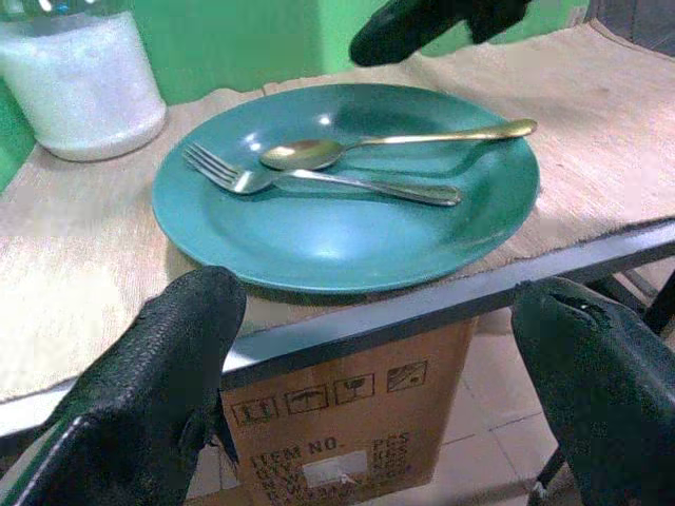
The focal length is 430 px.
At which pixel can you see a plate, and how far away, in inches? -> (316, 231), 10.2 inches
